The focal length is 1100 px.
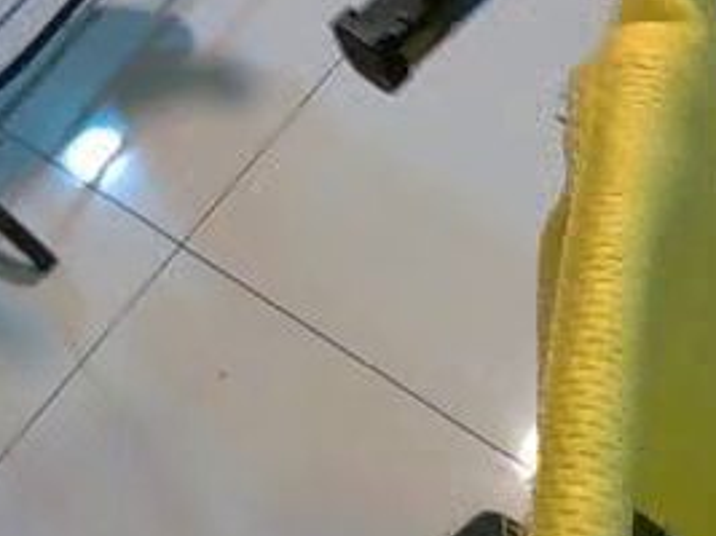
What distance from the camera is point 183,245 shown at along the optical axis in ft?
3.950

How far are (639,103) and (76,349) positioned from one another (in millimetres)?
1121

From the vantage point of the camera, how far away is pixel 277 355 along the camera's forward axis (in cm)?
110.0

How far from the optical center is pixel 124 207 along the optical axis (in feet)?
4.068

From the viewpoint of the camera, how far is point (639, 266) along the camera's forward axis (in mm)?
89

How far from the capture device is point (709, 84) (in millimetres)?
109

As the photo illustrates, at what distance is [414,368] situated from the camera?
1.037m

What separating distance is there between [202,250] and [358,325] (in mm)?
211

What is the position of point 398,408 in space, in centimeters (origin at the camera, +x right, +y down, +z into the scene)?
(3.9, 13.4, 102.8)

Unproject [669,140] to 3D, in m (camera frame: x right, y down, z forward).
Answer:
(0.028, -0.012, 0.099)

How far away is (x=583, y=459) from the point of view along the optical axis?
3.08 inches

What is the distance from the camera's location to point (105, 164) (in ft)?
4.176

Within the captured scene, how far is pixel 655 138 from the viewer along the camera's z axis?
0.097 m

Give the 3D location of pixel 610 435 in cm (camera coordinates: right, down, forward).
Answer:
(1.9, 1.2, 7.9)
